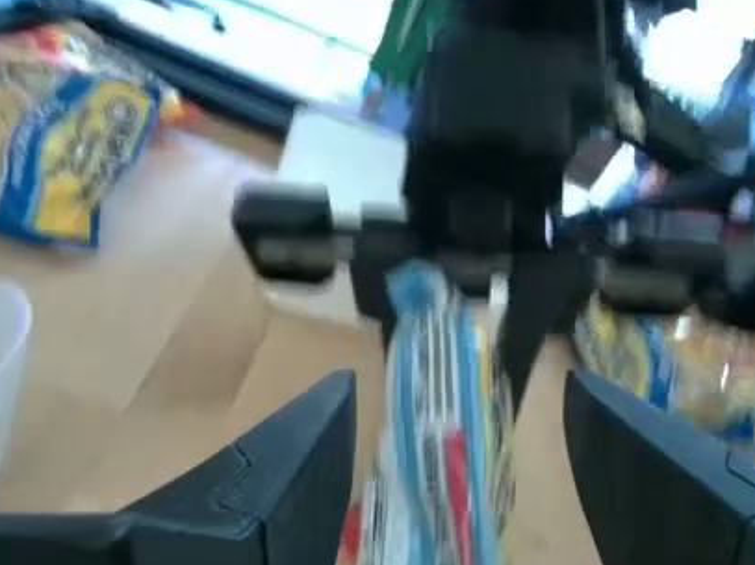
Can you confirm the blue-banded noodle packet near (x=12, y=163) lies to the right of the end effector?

Nope.

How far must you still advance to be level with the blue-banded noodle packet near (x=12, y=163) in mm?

Estimated 253 mm.

